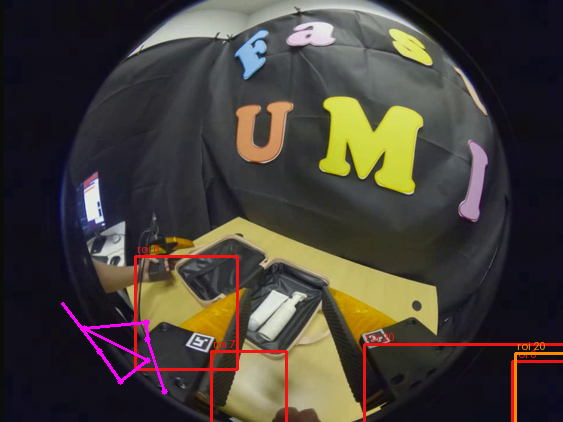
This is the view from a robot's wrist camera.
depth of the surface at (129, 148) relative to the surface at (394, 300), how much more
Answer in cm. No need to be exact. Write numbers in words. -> twenty-two centimetres
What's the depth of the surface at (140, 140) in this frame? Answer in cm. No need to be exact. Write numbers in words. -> seventy-four centimetres
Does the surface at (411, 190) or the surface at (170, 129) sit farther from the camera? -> the surface at (170, 129)
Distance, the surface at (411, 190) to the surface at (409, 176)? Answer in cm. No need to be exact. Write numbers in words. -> five centimetres
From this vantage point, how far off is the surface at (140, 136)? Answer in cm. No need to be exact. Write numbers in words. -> seventy-three centimetres
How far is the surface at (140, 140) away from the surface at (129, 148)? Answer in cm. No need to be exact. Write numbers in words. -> eight centimetres
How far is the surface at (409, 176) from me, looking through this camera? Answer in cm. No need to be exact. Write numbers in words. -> fifty-four centimetres
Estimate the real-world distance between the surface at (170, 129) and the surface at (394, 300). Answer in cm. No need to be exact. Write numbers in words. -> one hundred thirty-one centimetres
